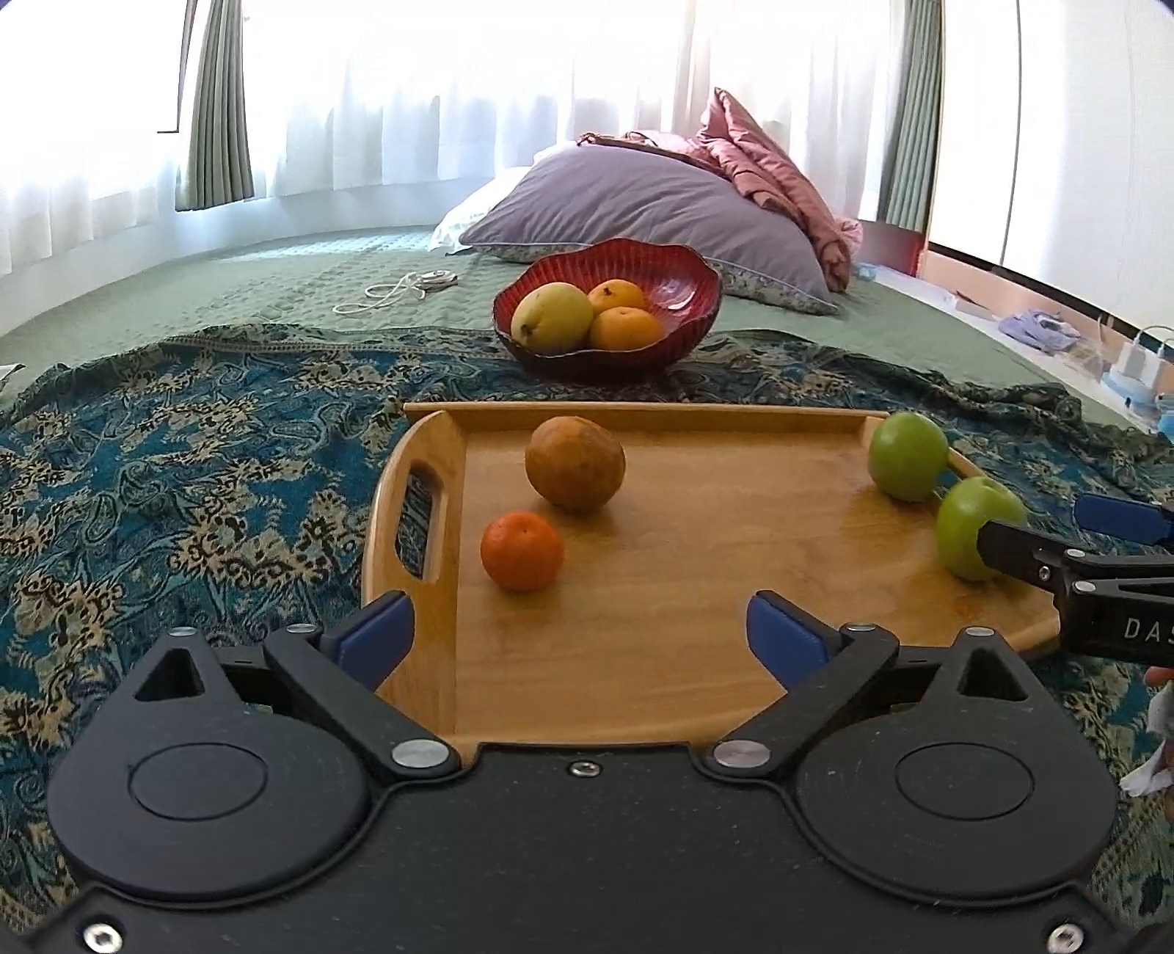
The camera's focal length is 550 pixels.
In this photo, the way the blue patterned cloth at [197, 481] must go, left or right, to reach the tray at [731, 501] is right.
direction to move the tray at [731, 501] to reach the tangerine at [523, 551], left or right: left
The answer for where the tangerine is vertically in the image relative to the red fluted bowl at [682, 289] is down.
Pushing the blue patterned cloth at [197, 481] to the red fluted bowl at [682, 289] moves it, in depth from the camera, farther
